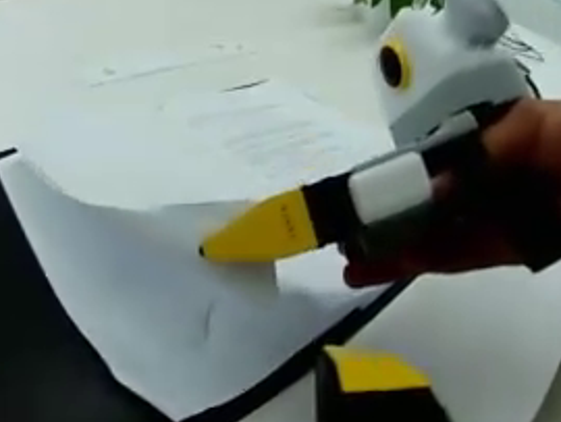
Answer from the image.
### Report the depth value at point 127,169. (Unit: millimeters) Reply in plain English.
It's 365 mm away.

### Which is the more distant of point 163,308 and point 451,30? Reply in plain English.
point 163,308

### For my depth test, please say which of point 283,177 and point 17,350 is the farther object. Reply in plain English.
Point 283,177 is deeper.

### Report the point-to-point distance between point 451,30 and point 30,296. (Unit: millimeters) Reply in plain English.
Best guess: 295 mm.

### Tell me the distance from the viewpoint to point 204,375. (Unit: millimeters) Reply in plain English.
About 235 mm from the camera.

